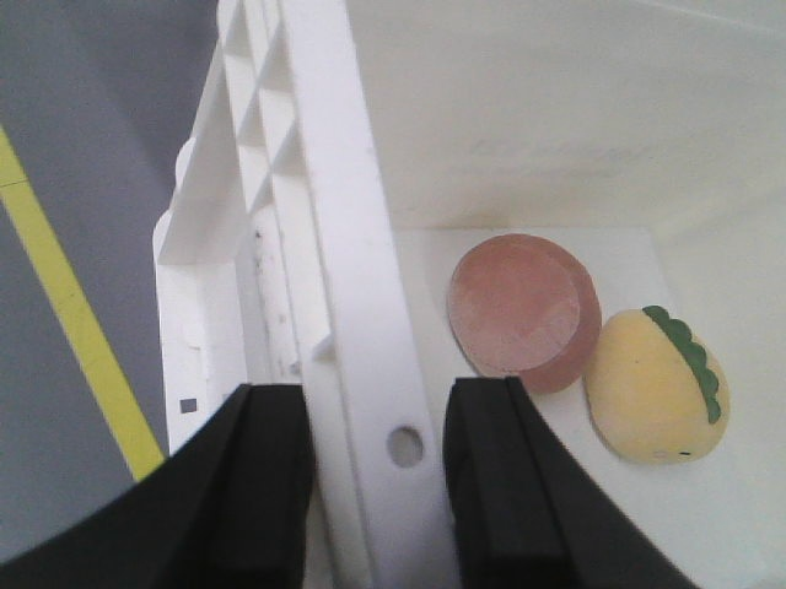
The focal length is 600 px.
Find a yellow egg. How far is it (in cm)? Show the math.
Position in the image: (647, 405)
Edge pixels: (620, 455), (679, 351)
Size in pixels = sqrt((679 - 620)^2 + (455 - 351)^2) = 120 px
Real size ≈ 6.8 cm
Depth = focal length * real size / size in pixels = 600 * 6.8 / 120 = 34.0 cm
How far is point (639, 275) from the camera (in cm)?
43.5
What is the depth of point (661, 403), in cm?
33.7
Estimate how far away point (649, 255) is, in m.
0.444
